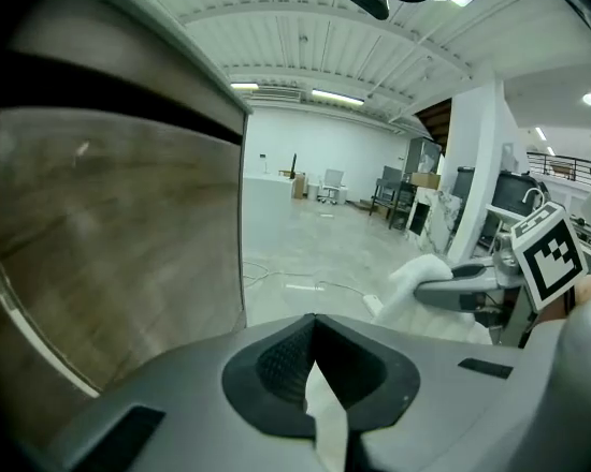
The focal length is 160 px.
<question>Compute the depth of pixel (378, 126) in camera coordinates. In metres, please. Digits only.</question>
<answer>3.94</answer>
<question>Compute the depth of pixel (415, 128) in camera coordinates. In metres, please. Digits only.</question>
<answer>3.43</answer>
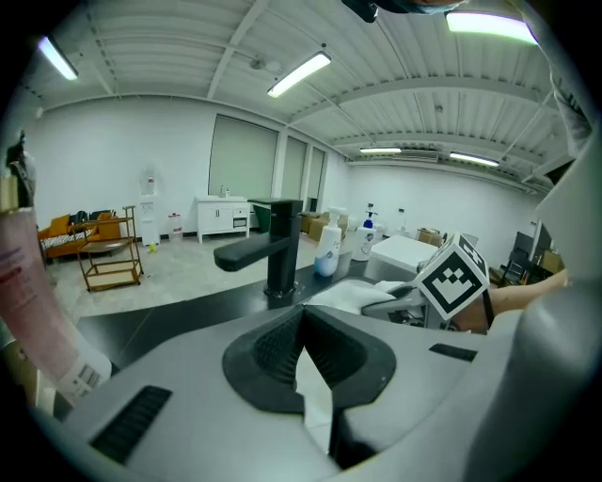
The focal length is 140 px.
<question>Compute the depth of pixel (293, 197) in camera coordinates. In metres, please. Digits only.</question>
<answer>4.19</answer>
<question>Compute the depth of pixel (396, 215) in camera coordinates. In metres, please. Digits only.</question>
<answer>4.32</answer>
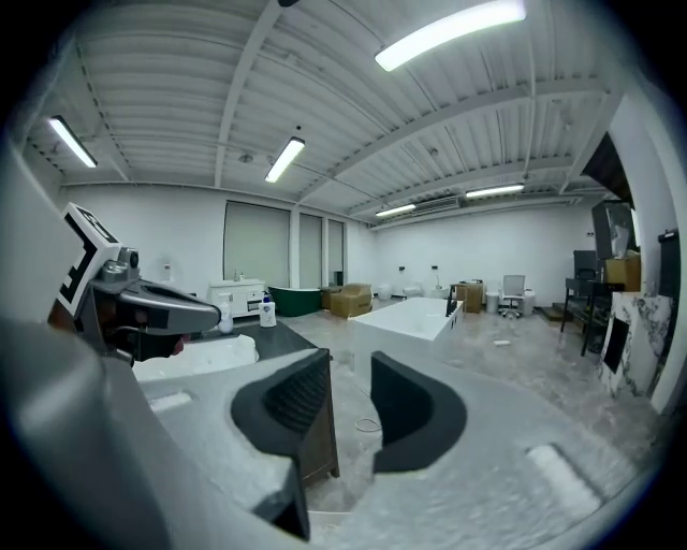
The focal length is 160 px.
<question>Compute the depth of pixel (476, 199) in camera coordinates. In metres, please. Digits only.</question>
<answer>3.54</answer>
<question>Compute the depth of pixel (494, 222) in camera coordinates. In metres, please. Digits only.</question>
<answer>3.31</answer>
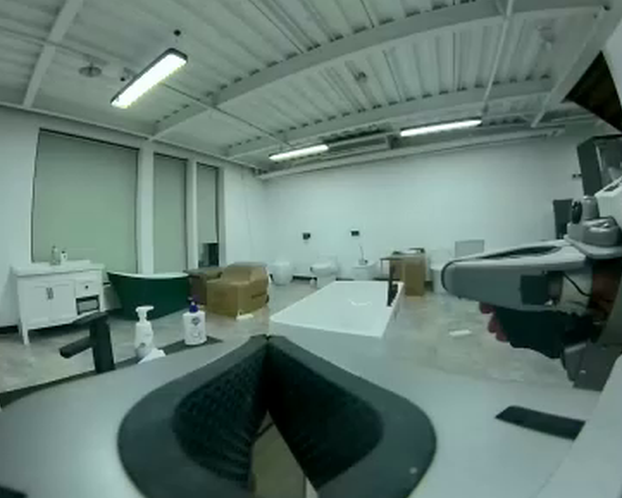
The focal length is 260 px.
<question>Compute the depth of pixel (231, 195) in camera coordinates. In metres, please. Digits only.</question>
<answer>5.34</answer>
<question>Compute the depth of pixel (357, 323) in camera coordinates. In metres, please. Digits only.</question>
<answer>2.66</answer>
